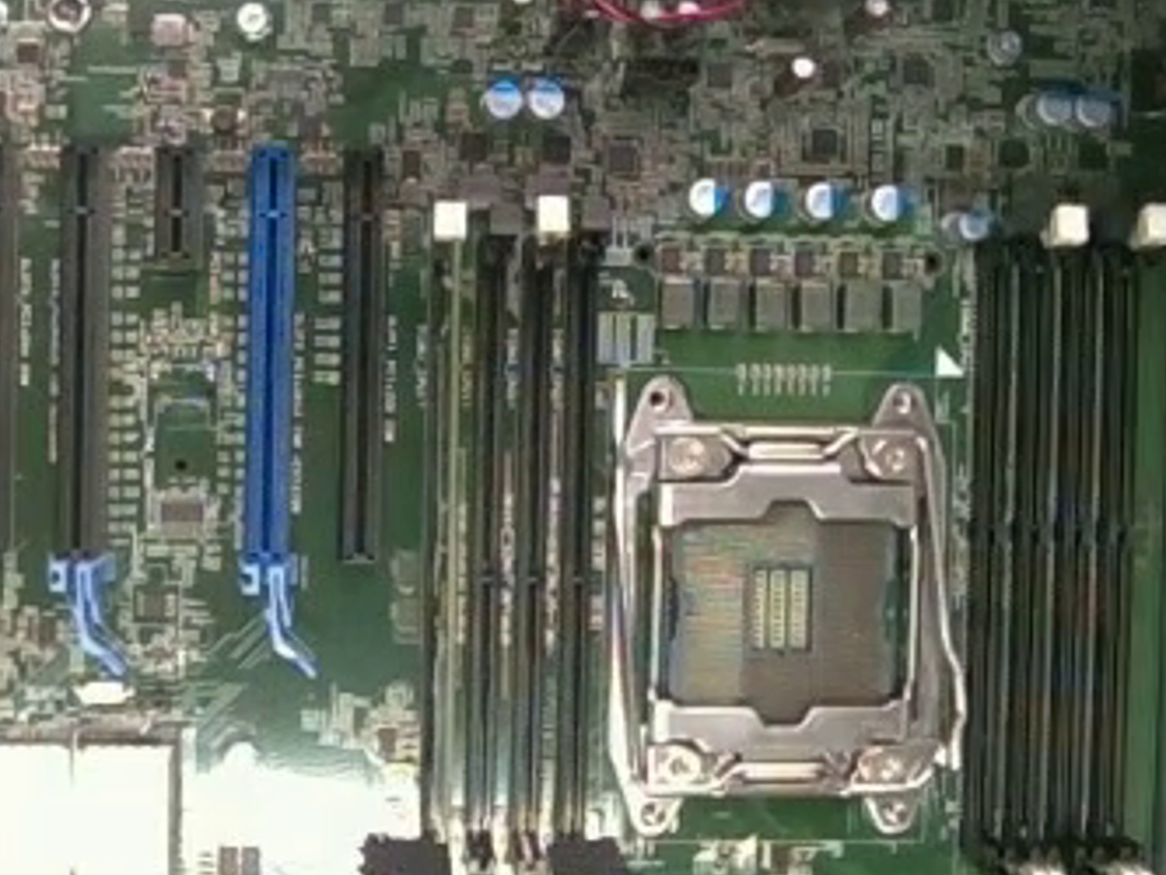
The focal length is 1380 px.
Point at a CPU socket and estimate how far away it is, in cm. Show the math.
Pixel: (779, 547)
Edge pixels: (786, 425), (786, 792)
Span in the image = 792 - 425 = 367 px
Actual span ~ 8.3 cm
Distance = focal length * actual span / span in the image = 1380 * 8.3 / 367 = 31.2 cm
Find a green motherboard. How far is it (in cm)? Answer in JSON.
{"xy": [110, 757], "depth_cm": 30.3}
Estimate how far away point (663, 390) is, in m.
0.31
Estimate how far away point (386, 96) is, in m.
0.31
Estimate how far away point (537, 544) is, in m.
0.31
